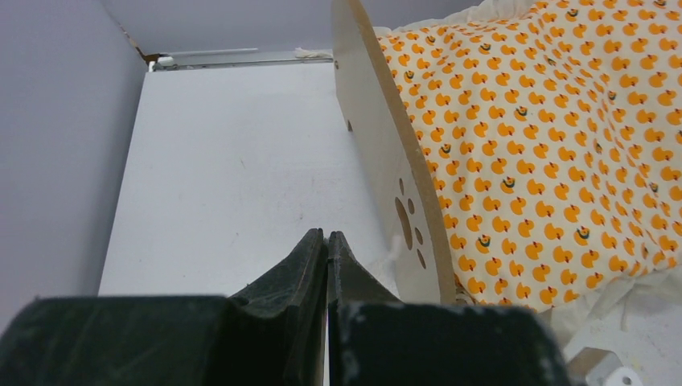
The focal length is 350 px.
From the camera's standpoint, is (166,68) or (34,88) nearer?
(34,88)

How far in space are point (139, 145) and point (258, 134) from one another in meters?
0.199

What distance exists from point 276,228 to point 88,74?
0.360 meters

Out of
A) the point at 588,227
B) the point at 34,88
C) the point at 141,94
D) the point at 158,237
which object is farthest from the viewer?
the point at 141,94

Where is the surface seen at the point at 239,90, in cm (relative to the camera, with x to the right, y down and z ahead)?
(-17.3, -18.5, 60.1)

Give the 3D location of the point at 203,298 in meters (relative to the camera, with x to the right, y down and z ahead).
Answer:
(-0.013, 0.010, 0.034)

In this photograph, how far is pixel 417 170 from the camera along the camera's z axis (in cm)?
25.1

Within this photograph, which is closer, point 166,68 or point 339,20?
point 339,20

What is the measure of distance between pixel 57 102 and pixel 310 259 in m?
0.525

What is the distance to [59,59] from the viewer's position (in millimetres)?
458

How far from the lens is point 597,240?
31.7 centimetres

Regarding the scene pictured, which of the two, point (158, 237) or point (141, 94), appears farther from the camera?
point (141, 94)

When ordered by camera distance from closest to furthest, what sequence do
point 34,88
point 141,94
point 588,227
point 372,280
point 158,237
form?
point 372,280 < point 588,227 < point 34,88 < point 158,237 < point 141,94

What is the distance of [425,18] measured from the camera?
569mm

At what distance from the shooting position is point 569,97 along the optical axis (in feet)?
1.170

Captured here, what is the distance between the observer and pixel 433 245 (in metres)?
0.245

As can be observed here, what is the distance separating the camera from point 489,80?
371 millimetres

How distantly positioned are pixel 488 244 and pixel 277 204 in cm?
30.8

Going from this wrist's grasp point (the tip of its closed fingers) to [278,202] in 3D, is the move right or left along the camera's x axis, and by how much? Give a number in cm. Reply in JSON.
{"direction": "left", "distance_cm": 8.6}

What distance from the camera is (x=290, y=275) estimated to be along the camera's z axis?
9.3 cm

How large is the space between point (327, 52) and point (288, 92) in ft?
0.356

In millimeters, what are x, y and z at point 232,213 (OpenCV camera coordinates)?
(-159, 24, 521)

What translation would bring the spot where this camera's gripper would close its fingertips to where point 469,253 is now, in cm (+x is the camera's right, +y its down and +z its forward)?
(12.8, 3.6, 17.8)

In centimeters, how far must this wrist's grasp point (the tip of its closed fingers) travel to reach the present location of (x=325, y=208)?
36.7

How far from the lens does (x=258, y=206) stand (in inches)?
20.59

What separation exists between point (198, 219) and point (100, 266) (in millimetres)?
161

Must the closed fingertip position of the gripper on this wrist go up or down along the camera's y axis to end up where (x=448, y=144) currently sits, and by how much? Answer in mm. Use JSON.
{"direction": "up", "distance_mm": 75}
